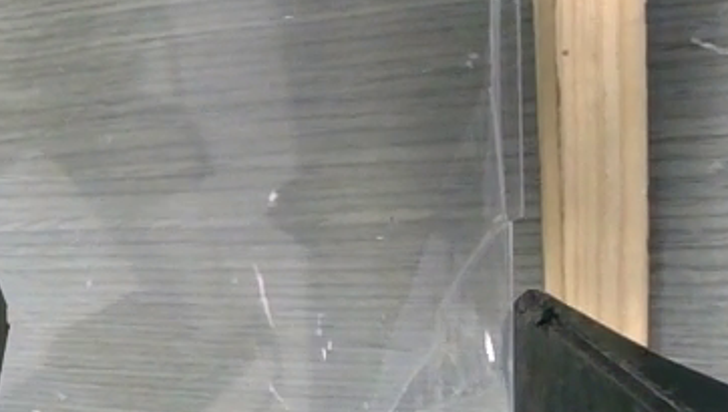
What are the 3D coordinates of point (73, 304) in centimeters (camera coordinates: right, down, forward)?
(-7.8, 2.6, 22.5)

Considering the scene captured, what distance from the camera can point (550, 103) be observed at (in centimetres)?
16.4

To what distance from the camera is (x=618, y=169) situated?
16.0cm

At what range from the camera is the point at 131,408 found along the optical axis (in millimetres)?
229

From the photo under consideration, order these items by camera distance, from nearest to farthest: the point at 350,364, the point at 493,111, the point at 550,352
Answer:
the point at 550,352 → the point at 493,111 → the point at 350,364

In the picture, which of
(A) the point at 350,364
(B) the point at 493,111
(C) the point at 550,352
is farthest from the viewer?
(A) the point at 350,364

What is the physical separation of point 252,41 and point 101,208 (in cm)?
6.0

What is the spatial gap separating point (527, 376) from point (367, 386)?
0.239 feet

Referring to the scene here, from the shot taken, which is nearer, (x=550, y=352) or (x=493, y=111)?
(x=550, y=352)

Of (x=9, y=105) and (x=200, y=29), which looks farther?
(x=9, y=105)

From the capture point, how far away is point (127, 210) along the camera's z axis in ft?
0.694

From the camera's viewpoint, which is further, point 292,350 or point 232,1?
point 292,350

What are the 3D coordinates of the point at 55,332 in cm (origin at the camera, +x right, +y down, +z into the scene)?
(-8.4, 3.5, 22.9)

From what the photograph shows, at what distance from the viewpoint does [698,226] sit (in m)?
0.176

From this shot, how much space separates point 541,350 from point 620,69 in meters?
0.052

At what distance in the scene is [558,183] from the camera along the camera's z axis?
0.172 meters

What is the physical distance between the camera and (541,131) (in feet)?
0.565

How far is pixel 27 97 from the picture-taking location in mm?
211

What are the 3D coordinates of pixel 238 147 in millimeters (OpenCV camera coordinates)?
(-29, -13, 199)

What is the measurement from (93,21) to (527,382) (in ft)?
0.425

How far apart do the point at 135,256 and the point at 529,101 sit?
0.338ft

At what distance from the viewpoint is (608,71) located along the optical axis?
15.4 centimetres
